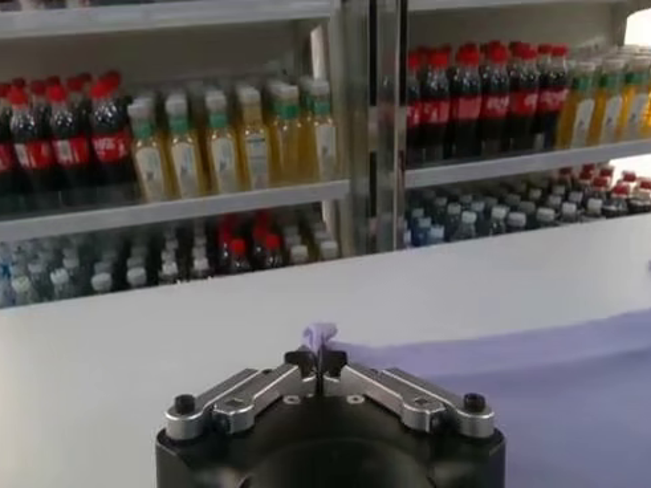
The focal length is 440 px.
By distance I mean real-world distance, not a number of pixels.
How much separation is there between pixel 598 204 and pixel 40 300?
134.2 cm

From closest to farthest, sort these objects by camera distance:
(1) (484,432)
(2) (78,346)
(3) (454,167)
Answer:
(1) (484,432) < (2) (78,346) < (3) (454,167)

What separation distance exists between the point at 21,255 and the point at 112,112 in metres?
0.468

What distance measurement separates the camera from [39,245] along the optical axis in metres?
0.999

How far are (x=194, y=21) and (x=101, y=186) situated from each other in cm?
36.2

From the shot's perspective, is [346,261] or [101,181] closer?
[346,261]

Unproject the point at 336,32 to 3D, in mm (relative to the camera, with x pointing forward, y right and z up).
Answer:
(922, 20, 440)

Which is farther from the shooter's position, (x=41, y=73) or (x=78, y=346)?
(x=41, y=73)

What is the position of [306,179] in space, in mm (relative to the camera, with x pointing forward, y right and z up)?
(949, -42, 138)

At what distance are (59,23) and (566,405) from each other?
898mm

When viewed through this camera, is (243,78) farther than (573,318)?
Yes

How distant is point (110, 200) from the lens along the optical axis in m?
0.852

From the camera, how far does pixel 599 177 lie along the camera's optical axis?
1.244m

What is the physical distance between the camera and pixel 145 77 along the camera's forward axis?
1085 millimetres

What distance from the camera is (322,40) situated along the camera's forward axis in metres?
1.140

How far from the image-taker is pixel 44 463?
21.7cm

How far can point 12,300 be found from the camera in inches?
34.24

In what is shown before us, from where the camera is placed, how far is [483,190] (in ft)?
4.329

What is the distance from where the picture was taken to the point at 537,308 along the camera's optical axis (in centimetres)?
34.3

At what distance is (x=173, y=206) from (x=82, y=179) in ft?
0.597

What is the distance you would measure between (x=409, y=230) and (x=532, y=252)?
2.359ft

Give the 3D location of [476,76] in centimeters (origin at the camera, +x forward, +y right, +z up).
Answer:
(97.5, 32.3, 36.0)

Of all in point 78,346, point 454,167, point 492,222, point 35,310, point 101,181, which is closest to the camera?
point 78,346
